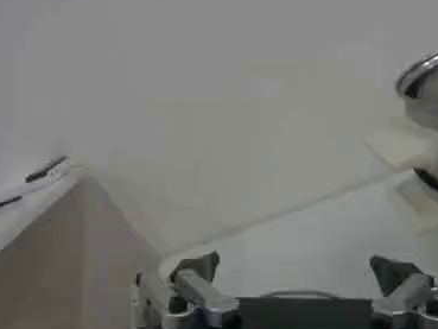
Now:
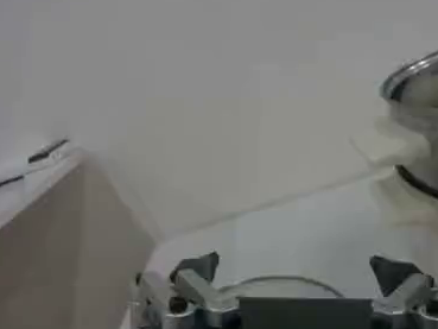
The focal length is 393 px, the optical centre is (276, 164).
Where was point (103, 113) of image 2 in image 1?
[103, 127]
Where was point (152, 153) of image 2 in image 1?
[154, 167]
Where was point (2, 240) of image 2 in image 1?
[4, 263]
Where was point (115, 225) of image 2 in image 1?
[119, 242]
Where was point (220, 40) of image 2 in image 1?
[220, 47]
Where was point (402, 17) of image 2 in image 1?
[408, 14]
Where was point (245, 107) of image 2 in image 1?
[248, 115]
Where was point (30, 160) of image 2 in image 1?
[27, 180]
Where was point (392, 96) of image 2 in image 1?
[407, 93]
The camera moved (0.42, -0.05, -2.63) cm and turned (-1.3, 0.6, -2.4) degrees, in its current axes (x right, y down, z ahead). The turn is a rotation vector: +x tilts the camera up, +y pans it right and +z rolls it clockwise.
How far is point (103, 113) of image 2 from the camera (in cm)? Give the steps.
Same point in image 1: (103, 127)
Lens distortion: small
With the camera's turn undone = (103, 127) rotated by (1.3, -0.6, 2.4) degrees = (100, 110)
Parallax in x = 100 − 103 = -3 px, too small to triangulate
Depth ≈ 65.7 cm
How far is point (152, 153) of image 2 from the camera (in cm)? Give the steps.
Same point in image 1: (154, 167)
Lens distortion: small
With the camera's turn undone = (154, 167) rotated by (1.3, -0.6, 2.4) degrees = (150, 153)
Parallax in x = 150 − 152 = -2 px, too small to triangulate
Depth ≈ 68.7 cm
